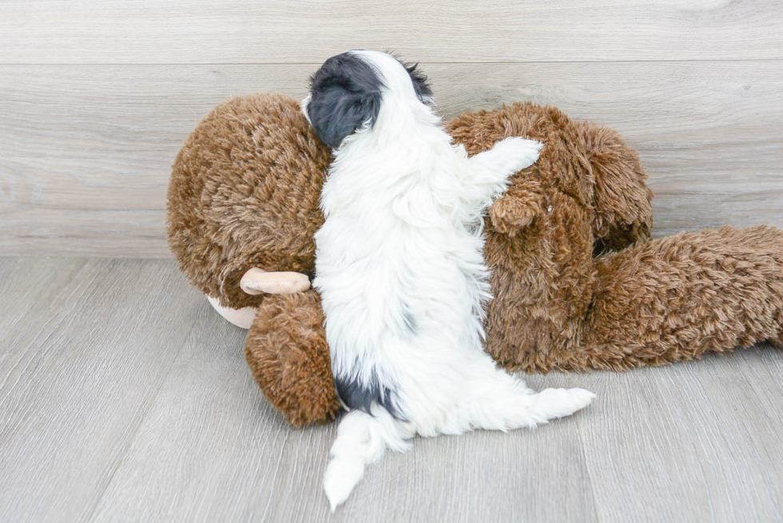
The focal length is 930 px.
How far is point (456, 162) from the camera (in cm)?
65.5
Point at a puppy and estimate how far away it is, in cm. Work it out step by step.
Pixel: (407, 268)
Edge pixels: (379, 54), (430, 434)
Apparent span = √((430 - 379)² + (434 - 54)²) = 383 px
Actual span ≈ 26.0 cm
Depth = focal length × actual span / apparent span = 930 × 26.0 / 383 = 63.1 cm
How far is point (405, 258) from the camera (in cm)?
62.7
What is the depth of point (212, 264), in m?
0.677
